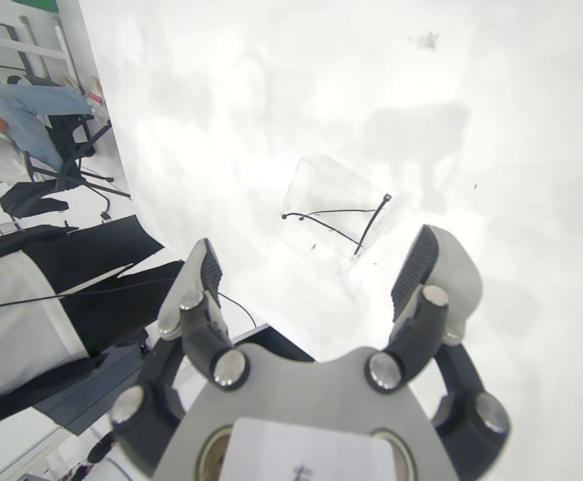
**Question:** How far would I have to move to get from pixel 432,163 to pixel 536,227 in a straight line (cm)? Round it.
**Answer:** 8 centimeters

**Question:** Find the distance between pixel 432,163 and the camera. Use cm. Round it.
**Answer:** 16 centimeters

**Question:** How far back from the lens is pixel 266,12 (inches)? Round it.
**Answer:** 7 inches

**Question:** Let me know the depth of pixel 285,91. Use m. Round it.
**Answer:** 0.20 meters

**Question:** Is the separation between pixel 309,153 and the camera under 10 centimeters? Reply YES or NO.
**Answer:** NO

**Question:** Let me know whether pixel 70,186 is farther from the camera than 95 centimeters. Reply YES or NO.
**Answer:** YES

